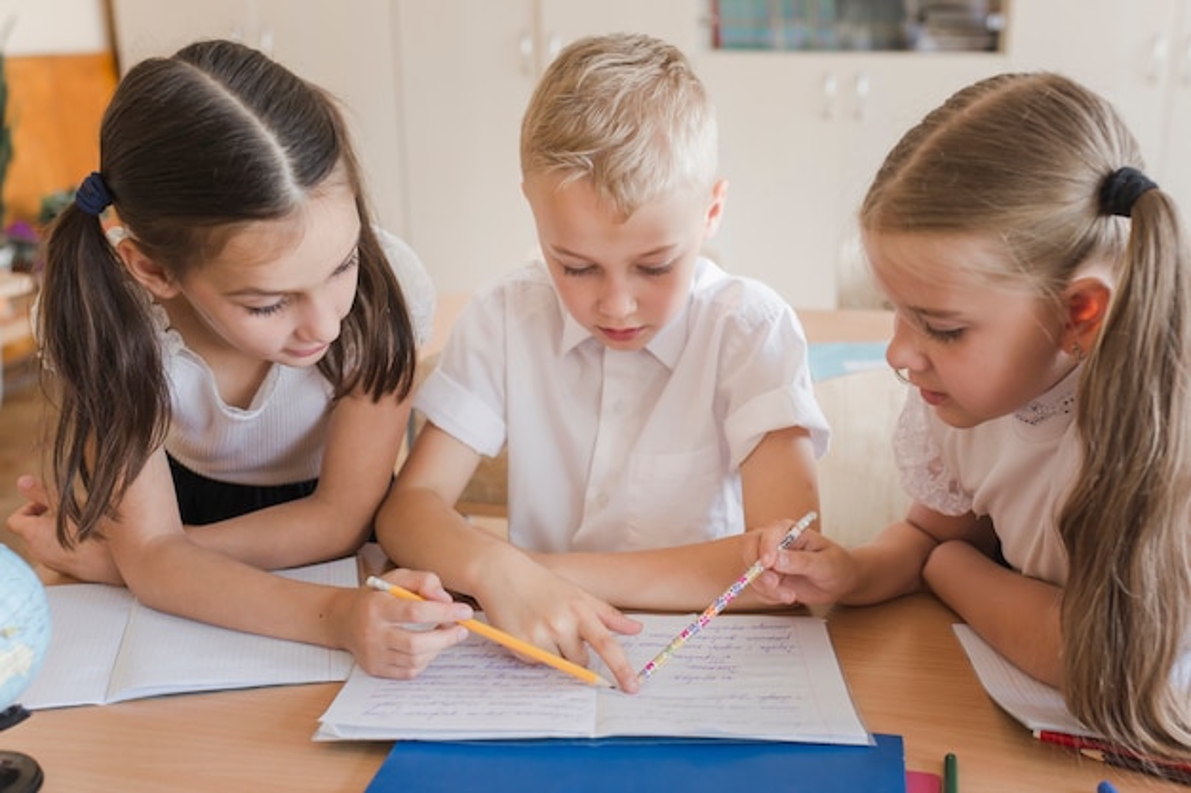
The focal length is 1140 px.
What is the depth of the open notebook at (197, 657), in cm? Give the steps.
Opposite edges: (21, 697), (353, 665)
Physical size ≈ 28.1 cm
Size in the image = sqrt((353 - 21)^2 + (697 - 665)^2) = 334 px
Distance = focal length * physical size / size in the image = 1140 * 28.1 / 334 = 95.9 cm
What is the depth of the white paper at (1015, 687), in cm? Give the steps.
Opposite edges: (952, 630), (1096, 735)
Physical size ≈ 13.7 cm
Size in the image = sqrt((1096 - 952)^2 + (735 - 630)^2) = 178 px
Distance = focal length * physical size / size in the image = 1140 * 13.7 / 178 = 87.7 cm
